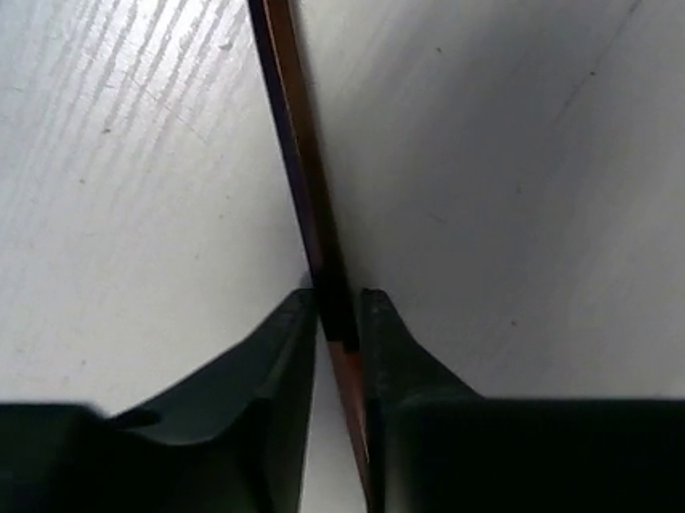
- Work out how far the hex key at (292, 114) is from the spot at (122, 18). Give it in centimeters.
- 3.8 cm
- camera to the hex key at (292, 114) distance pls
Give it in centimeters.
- 13.1 cm
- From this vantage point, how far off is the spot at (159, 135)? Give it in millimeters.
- 134 mm
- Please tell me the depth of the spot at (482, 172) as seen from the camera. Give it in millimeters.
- 137 mm
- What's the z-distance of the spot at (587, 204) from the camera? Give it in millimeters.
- 140 mm
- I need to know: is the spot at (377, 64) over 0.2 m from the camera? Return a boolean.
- false
